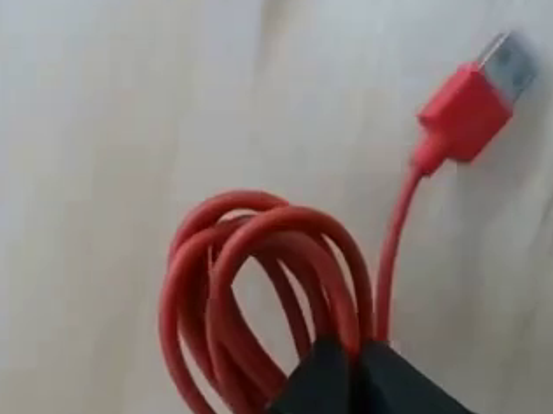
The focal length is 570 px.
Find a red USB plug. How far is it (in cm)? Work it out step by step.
Location: (466, 114)
Edges: (415, 164), (528, 51)
Size in pixels = √((528 − 415)² + (164 − 51)²) = 160 px
Actual size ≈ 3.6 cm
Distance from the camera = focal length × actual size / size in pixels = 570 × 3.6 / 160 = 12.8 cm
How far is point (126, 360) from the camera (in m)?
0.140
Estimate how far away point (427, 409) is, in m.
0.073
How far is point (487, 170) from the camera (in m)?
0.130
